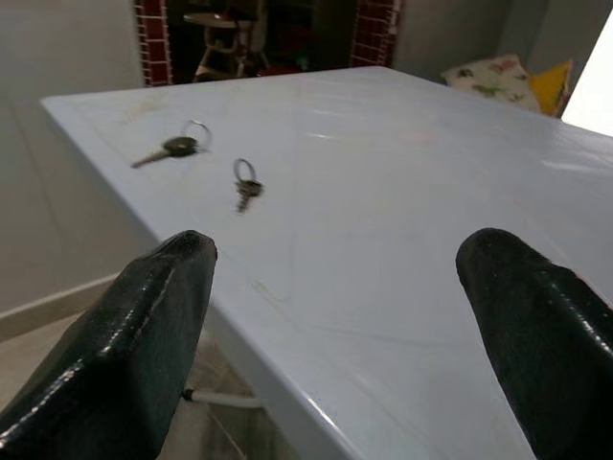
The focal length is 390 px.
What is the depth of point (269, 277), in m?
0.261
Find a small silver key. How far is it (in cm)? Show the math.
Pixel: (250, 189)
Opposite edges: (237, 186), (262, 184)
Apparent size = sqrt((262 - 237)^2 + (186 - 184)^2) = 25 px
Real size ≈ 2.3 cm
Depth = focal length * real size / apparent size = 390 * 2.3 / 25 = 35.9 cm
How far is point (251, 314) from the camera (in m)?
0.231
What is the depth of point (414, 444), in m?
0.173
